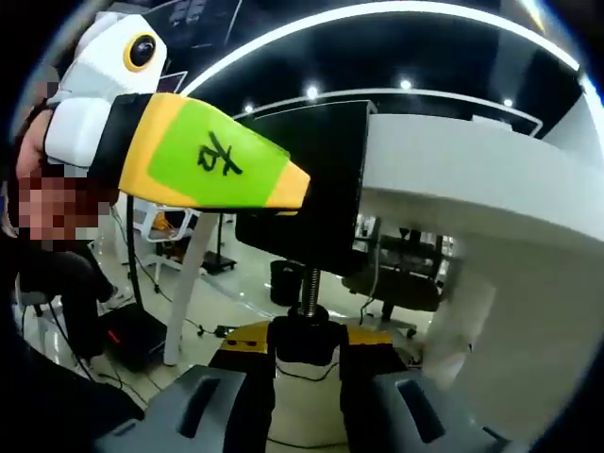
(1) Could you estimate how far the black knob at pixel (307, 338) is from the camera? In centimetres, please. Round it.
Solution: approx. 9 cm
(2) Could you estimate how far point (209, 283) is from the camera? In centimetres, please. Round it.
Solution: approx. 144 cm
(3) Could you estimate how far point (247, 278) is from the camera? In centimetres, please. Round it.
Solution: approx. 172 cm
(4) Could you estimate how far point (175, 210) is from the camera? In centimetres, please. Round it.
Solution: approx. 121 cm
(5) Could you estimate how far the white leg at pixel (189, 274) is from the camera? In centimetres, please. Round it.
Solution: approx. 55 cm
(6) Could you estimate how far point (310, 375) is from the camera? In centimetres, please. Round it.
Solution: approx. 71 cm
